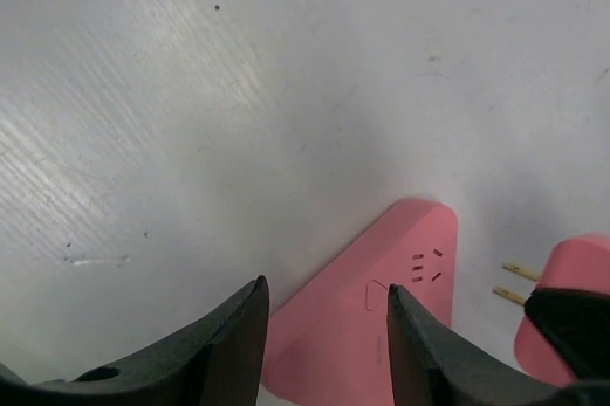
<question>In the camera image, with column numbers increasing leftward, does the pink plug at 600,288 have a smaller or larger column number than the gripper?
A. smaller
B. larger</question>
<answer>A</answer>
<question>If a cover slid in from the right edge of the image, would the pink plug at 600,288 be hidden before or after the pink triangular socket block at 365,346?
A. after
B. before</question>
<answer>B</answer>
